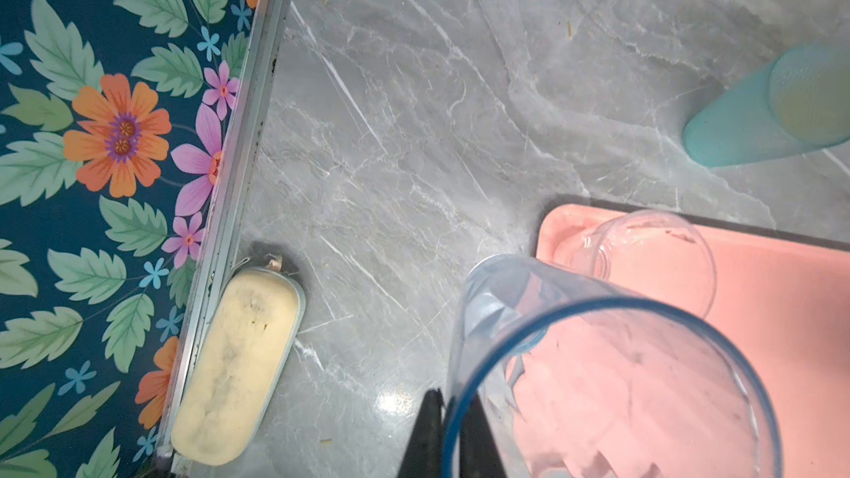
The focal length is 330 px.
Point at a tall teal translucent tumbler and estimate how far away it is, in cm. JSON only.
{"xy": [796, 108], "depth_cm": 25.7}
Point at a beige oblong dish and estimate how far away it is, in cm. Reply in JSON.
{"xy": [228, 392], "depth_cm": 31.2}
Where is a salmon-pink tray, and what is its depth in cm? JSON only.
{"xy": [809, 305], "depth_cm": 35.1}
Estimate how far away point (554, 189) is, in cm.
37.1
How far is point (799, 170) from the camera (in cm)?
36.6
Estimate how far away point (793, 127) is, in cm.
25.7
